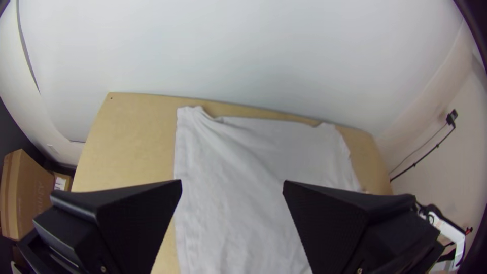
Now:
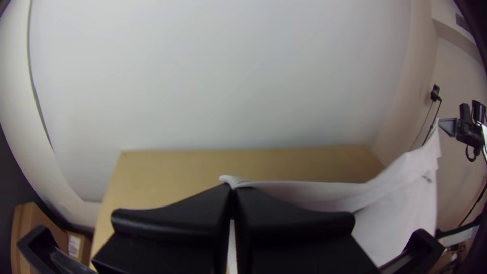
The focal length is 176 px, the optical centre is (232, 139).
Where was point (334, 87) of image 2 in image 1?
[361, 68]
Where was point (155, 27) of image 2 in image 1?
out of view
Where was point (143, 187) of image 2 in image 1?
[125, 140]
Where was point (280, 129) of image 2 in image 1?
[291, 93]
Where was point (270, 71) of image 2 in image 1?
[297, 28]
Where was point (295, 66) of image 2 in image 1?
[327, 31]
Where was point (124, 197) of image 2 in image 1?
[103, 149]
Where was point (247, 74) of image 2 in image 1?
[269, 25]
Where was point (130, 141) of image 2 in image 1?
[118, 82]
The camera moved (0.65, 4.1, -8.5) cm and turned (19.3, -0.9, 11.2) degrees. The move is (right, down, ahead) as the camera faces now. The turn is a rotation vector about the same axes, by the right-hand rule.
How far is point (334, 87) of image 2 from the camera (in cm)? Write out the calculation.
Match in image 1: (361, 68)
Lens distortion: too large to triangulate
Depth by eye: about 61.3 cm
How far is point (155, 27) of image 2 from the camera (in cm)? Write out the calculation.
Match in image 1: out of view, so can't triangulate
Depth by eye: about 37.4 cm
